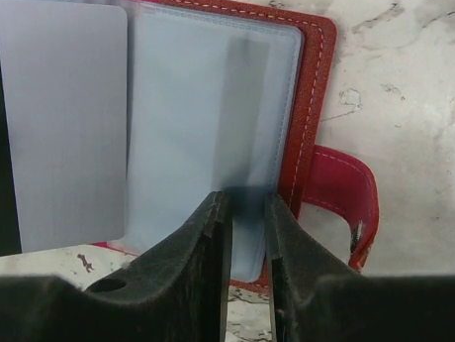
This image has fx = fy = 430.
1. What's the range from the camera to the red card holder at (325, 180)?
About 148 mm
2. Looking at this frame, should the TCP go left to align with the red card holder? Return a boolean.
False
